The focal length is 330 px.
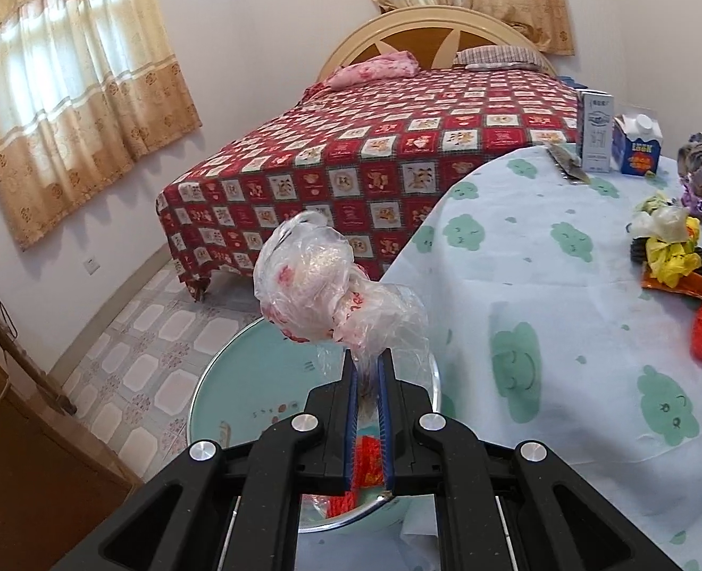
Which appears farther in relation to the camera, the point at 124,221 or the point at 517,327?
the point at 124,221

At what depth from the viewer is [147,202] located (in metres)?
1.808

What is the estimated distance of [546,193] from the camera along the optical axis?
0.366 m

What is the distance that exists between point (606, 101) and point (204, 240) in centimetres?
130.2

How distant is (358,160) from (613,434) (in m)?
0.727

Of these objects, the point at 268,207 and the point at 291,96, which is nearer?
the point at 268,207

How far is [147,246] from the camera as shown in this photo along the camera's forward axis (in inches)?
73.23

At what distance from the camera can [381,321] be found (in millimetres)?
128

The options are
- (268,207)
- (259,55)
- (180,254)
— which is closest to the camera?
(268,207)

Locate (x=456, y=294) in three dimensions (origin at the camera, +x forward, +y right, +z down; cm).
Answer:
(25.9, 8.5, 0.7)

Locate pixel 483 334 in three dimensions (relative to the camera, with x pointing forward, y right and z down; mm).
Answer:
(214, 92, 35)

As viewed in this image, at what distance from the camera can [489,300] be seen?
23.2 centimetres

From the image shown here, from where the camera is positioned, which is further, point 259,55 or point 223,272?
point 259,55

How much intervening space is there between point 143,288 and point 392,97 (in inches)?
71.21

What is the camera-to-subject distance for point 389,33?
1.981 metres

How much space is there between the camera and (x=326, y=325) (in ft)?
0.467

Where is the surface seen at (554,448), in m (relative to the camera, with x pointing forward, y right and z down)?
(0.162, 0.129, 0.106)

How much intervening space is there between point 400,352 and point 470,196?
32.5 centimetres

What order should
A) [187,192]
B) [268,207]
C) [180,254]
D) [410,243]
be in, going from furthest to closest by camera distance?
[180,254] → [187,192] → [268,207] → [410,243]

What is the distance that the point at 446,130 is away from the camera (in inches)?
26.47

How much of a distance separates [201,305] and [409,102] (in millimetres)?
1286

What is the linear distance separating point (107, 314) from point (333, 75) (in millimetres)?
2211

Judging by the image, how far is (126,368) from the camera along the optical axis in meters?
1.258
